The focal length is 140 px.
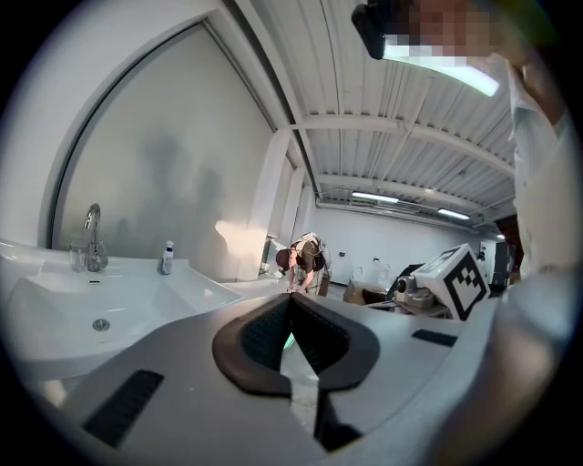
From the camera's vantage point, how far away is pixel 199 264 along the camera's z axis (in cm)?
93.0

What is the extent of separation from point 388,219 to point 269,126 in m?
3.856

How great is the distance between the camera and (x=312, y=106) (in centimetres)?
134.6

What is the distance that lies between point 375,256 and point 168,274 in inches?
167.27

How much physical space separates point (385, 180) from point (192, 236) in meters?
3.352

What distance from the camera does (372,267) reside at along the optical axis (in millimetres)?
3456

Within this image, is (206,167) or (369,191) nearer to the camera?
(206,167)

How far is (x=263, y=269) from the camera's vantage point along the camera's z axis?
215.5 cm

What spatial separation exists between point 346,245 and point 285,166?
9.116 feet

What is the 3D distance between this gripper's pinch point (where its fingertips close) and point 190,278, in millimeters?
687

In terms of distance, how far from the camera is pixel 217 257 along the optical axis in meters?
1.097

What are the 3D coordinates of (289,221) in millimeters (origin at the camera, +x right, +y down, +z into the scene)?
(-10, -153, 2256)

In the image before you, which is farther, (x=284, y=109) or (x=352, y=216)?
(x=352, y=216)

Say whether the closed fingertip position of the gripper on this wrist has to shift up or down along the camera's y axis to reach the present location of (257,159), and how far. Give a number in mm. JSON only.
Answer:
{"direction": "up", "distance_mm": 827}

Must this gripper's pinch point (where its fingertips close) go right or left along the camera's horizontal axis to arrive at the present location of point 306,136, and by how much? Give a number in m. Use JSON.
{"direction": "right", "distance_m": 0.227}

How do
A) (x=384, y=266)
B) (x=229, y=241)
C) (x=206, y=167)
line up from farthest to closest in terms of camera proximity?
1. (x=384, y=266)
2. (x=229, y=241)
3. (x=206, y=167)

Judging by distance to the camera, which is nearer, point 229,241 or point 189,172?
point 189,172

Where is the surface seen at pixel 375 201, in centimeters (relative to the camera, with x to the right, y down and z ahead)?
(233.1, -79.6, 332.7)

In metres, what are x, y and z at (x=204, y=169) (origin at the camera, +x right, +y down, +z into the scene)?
(-0.600, -0.432, 0.830)

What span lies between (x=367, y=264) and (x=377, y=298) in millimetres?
2393

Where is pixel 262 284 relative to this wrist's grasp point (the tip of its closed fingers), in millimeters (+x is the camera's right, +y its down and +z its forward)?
(-304, 537, 1326)

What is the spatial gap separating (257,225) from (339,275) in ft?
10.217

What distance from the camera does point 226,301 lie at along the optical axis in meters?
0.442

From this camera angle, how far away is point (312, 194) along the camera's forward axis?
10.898 ft

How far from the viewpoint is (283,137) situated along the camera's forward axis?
1.508m

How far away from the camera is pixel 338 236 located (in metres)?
3.803

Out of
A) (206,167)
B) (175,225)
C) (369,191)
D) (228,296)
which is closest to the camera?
(228,296)
